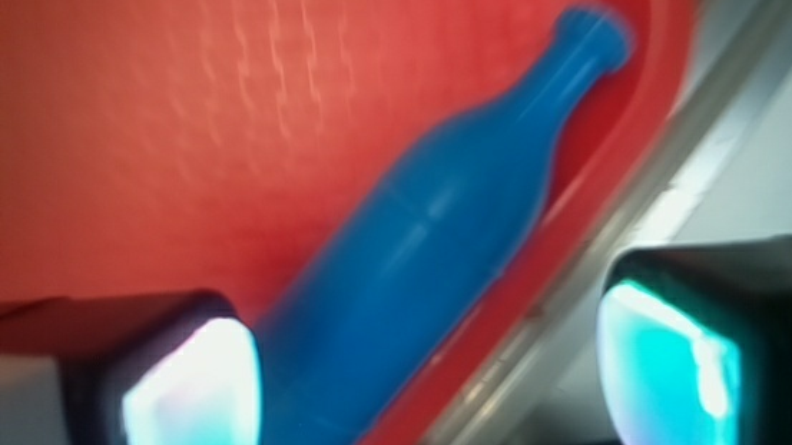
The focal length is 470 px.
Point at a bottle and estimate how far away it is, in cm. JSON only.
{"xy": [450, 213], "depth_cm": 8.4}
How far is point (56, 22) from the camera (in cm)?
10.8
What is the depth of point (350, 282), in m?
0.084
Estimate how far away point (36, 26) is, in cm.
10.7
